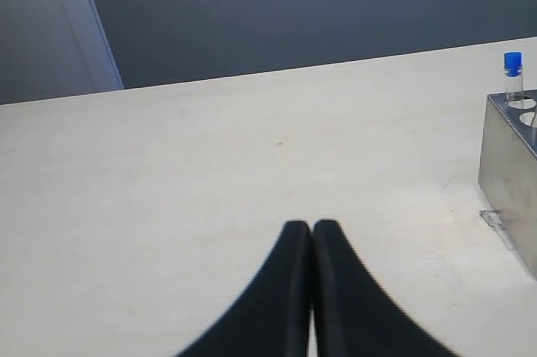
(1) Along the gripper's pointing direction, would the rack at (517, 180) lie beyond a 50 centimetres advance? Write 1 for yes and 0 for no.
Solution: 0
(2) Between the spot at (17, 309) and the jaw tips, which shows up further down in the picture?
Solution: the spot at (17, 309)
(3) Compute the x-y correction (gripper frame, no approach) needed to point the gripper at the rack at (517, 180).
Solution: 15.2 centimetres right; 9.0 centimetres down
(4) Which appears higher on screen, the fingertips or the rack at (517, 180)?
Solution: the rack at (517, 180)
